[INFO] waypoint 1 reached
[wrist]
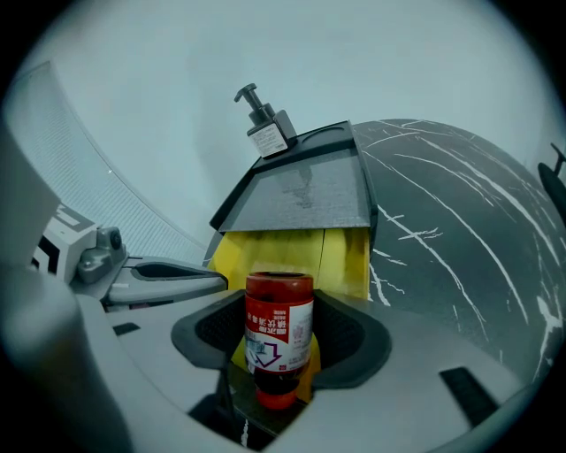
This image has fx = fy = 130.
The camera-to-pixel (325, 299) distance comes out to 7.2 centimeters.
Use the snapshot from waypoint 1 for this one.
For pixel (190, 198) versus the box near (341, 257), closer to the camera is the box near (341, 257).
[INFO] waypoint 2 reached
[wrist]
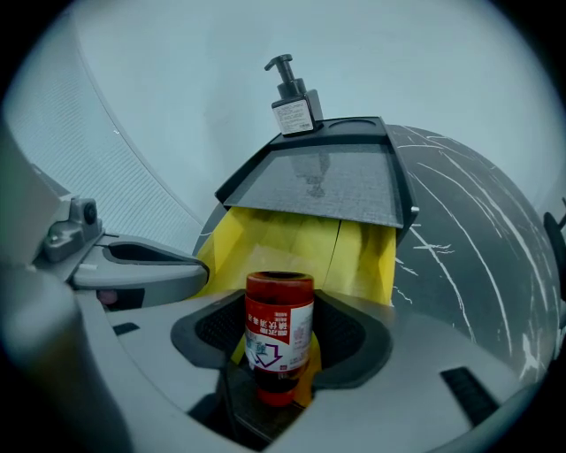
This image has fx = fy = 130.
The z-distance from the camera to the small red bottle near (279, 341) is 6.3 centimeters.
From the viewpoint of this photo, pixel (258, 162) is 21.4 centimeters away.
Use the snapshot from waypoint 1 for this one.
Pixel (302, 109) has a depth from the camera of 40.5 centimeters.
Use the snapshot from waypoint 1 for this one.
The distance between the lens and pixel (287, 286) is 7.1 centimeters.
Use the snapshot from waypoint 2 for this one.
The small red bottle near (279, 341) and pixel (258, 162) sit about 23.5 centimeters from each other.
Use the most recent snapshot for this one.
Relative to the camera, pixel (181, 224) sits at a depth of 73.6 centimeters.
